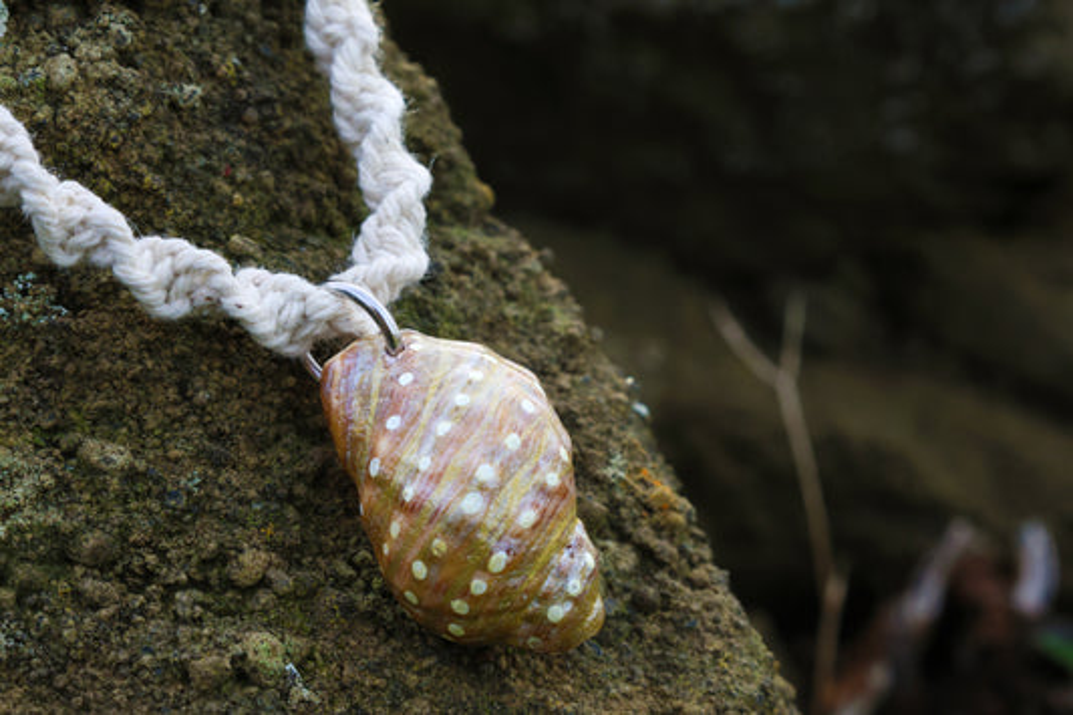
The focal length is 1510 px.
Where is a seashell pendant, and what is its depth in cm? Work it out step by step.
Position in the image: (466, 490)
Opposite edges: (337, 284), (558, 651)
Size in the image = sqrt((558 - 337)**2 + (651 - 284)**2) = 428 px
Actual size ~ 3.4 cm
Distance = focal length * actual size / size in the image = 1510 * 3.4 / 428 = 12.0 cm
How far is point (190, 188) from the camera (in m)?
0.133
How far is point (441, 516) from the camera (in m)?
0.118
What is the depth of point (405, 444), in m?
0.119
